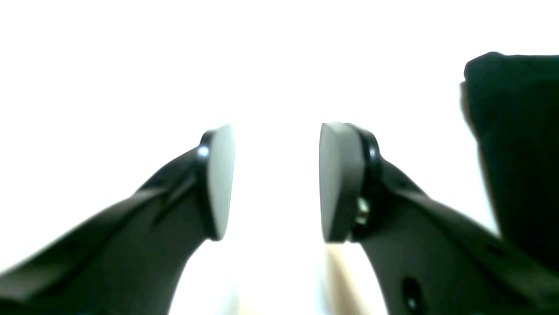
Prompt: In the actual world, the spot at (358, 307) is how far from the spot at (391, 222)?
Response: 10.2 cm.

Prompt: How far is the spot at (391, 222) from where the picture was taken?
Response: 7.9 cm.

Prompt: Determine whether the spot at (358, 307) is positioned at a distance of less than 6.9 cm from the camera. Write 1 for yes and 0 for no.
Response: 0

